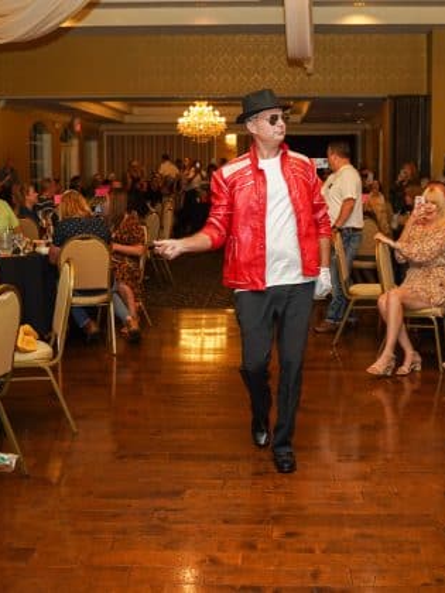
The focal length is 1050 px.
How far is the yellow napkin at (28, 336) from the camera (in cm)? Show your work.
Edge pixels: (27, 324), (27, 352)
True size ≈ 14.2 cm
Size in the image = 352 - 324 = 28 px
Depth = focal length * true size / size in the image = 1050 * 14.2 / 28 = 532.5 cm
